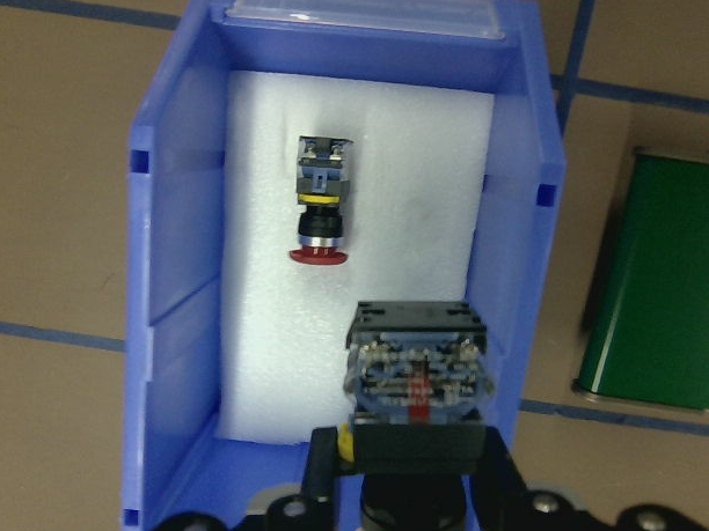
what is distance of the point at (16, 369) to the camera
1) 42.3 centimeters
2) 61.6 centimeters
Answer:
1)
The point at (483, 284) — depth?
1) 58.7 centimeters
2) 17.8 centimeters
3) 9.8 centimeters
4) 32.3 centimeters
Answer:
4)
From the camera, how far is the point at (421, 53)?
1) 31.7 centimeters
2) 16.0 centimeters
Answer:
1)
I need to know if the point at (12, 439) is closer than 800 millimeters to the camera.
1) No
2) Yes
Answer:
2)
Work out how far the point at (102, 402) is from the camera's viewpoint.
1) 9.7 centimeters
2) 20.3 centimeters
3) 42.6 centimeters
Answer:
3)
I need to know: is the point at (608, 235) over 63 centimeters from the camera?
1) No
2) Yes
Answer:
1)
